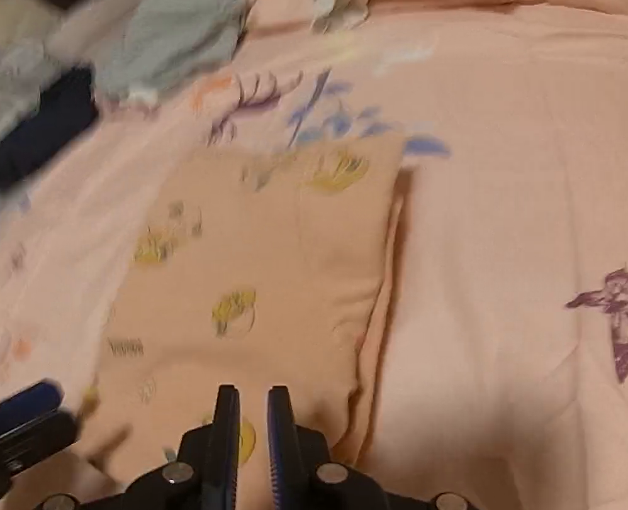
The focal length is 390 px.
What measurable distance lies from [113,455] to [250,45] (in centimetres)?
56.3

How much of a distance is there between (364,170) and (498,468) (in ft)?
0.508

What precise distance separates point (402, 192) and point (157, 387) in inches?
6.93

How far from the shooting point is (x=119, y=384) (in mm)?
194

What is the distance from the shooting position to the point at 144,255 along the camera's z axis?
235mm

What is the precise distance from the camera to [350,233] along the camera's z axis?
187mm

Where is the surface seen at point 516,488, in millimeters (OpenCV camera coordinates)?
(80, 82, 111)

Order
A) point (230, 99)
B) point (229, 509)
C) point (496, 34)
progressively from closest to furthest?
point (229, 509) → point (496, 34) → point (230, 99)

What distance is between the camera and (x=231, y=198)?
23.4 centimetres

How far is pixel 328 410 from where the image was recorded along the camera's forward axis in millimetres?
147

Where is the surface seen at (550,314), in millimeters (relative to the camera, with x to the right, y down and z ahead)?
(107, 22, 150)

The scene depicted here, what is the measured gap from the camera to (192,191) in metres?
0.254

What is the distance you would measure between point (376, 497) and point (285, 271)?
5.07 inches

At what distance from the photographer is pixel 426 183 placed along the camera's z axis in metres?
0.223

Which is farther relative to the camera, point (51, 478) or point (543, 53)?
point (543, 53)

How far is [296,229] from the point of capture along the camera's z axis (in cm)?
19.9

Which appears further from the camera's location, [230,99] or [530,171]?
[230,99]
